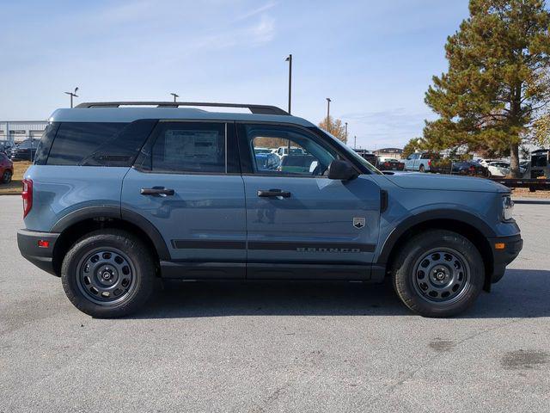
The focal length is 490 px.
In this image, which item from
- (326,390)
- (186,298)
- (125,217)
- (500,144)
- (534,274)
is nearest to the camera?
(326,390)

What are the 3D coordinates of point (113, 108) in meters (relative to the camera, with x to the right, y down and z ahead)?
(-1.56, -0.94, 4.75)

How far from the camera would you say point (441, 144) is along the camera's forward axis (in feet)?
84.7

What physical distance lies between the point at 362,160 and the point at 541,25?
2384 cm

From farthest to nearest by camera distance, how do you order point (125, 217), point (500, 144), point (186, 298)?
point (500, 144)
point (186, 298)
point (125, 217)

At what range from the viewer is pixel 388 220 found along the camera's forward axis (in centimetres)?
454

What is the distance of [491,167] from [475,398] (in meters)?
33.4

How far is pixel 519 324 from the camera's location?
4.52m

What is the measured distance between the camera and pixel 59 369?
3.51 m

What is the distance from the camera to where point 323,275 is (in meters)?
4.58

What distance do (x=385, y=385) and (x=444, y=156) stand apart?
1013 inches

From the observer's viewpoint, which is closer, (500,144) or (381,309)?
(381,309)

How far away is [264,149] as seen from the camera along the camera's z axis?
16.2 feet

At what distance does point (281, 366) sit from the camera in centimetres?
358

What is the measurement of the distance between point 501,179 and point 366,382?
710 inches

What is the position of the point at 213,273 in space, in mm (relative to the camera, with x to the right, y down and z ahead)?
(-574, 622, 4613)

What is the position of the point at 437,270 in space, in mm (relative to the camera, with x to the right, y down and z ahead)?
(1540, 605, 4672)

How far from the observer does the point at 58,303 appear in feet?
16.6

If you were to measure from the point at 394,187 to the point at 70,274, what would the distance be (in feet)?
10.1

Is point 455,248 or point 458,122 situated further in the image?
point 458,122

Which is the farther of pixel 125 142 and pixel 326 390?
pixel 125 142

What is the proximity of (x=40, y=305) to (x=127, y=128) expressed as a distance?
2.01m

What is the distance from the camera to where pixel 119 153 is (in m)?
4.62
